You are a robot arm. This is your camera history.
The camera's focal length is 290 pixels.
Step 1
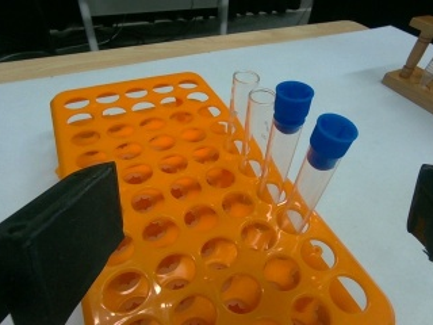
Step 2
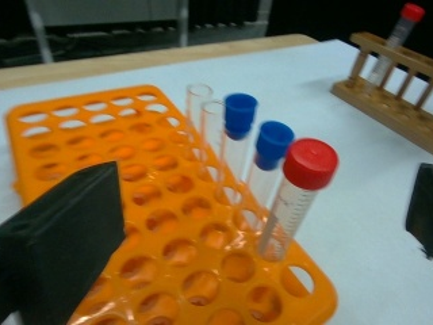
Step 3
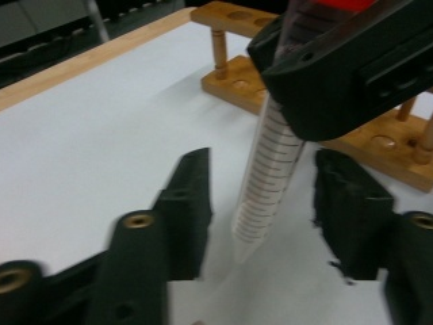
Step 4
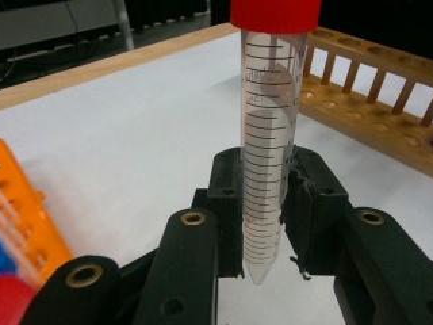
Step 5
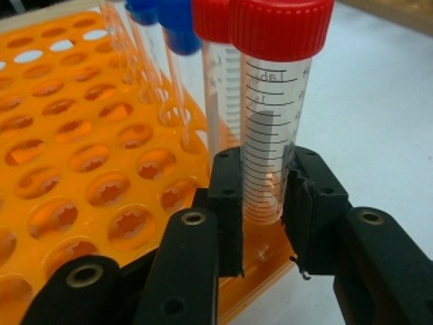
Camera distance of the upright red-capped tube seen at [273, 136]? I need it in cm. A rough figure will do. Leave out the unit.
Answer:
8
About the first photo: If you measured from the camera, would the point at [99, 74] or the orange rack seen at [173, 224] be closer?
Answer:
orange rack seen at [173, 224]
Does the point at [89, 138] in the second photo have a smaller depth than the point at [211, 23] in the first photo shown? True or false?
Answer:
true
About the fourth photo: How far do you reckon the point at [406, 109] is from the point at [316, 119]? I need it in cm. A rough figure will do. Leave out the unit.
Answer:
12
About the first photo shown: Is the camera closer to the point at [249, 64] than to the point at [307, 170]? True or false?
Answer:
false
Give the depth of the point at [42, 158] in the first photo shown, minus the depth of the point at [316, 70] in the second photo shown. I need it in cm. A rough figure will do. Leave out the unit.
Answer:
-22
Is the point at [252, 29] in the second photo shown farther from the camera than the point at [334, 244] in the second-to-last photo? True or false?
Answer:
true
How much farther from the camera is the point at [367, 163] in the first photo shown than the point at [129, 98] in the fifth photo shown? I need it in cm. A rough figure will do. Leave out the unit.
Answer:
10
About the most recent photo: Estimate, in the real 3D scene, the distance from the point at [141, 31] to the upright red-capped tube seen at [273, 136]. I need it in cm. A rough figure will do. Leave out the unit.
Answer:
7
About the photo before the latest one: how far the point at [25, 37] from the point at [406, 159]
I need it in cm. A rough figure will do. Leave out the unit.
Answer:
174
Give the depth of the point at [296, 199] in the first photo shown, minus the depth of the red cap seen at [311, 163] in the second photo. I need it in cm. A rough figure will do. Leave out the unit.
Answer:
3
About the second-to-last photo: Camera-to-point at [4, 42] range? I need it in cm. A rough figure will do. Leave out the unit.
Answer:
144
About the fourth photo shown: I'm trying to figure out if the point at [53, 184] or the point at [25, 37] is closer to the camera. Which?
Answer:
point at [53, 184]
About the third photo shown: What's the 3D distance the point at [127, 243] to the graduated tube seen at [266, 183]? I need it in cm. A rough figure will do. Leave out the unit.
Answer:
5
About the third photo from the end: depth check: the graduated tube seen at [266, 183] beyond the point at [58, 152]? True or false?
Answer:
false
